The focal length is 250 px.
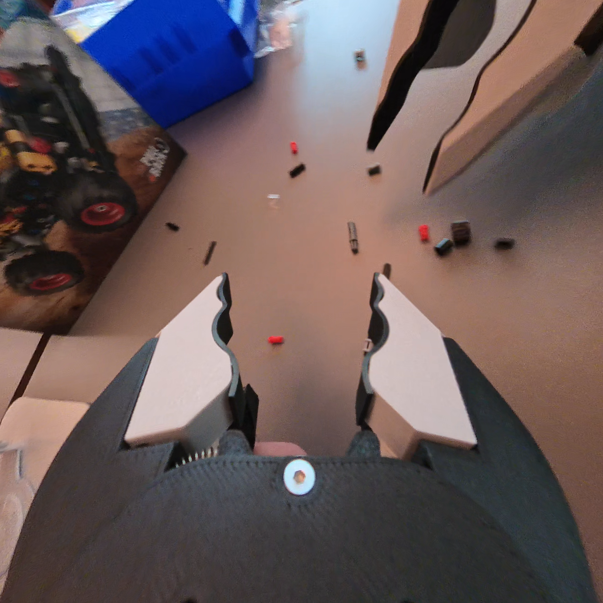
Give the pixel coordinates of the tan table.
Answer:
[310, 310]

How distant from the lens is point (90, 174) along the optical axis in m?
0.248

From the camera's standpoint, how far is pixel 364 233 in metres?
0.186

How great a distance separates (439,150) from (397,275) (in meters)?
0.073

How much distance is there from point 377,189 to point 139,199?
0.865 feet

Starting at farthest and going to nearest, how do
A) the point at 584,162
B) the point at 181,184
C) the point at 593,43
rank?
the point at 181,184
the point at 584,162
the point at 593,43

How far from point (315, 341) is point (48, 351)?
0.336m

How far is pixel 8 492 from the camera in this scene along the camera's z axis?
0.791 feet

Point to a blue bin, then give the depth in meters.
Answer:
(169,55), 0.263 meters

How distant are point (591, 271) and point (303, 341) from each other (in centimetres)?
16.2

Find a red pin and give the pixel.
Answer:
(275,340)

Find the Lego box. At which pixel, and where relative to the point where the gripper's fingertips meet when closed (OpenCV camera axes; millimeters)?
(65, 163), offset (-215, -110, 79)

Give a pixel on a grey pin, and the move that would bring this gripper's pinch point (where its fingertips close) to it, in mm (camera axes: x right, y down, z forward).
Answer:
(352, 235), offset (37, -33, 35)

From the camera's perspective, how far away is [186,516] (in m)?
0.044

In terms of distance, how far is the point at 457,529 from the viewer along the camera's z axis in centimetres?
4.3

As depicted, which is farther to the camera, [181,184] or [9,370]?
[9,370]

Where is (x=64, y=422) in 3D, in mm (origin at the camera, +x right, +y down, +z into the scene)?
(-233, 119, 249)

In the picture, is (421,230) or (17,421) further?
(17,421)

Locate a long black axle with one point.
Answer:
(386, 269)

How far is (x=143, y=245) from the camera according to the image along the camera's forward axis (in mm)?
289

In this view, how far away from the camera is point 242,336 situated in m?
0.202

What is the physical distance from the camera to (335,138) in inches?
8.76

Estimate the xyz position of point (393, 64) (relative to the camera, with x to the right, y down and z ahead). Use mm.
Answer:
(45, -116, 124)
